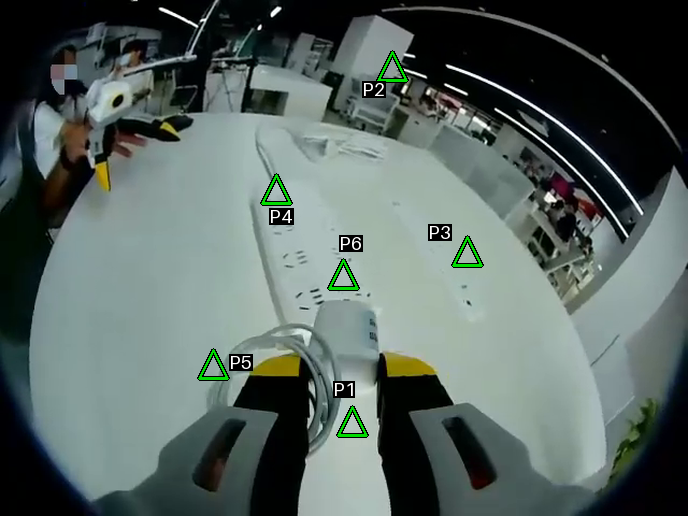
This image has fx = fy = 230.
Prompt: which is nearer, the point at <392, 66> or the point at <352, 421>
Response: The point at <352, 421>

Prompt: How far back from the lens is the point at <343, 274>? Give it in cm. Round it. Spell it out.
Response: Twenty-two centimetres

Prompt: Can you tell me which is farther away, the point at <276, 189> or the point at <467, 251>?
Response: The point at <467, 251>

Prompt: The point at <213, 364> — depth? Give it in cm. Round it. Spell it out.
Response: Fifteen centimetres

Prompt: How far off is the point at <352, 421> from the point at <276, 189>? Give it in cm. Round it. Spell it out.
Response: Twenty-eight centimetres

